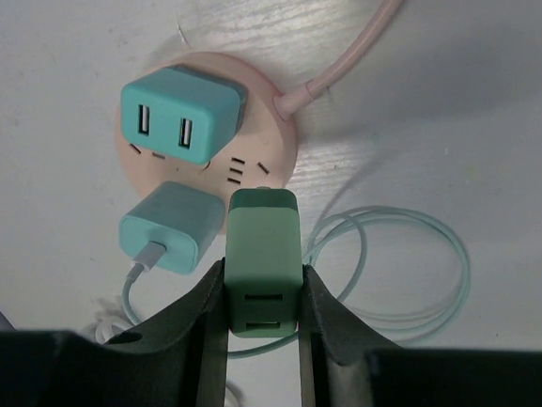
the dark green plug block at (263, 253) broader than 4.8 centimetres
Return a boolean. false
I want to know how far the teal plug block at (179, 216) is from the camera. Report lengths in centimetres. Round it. about 19 centimetres
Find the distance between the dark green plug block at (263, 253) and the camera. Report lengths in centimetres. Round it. about 13 centimetres
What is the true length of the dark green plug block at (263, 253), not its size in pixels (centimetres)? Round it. about 6 centimetres
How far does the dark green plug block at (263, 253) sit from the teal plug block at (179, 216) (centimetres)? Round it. about 8 centimetres
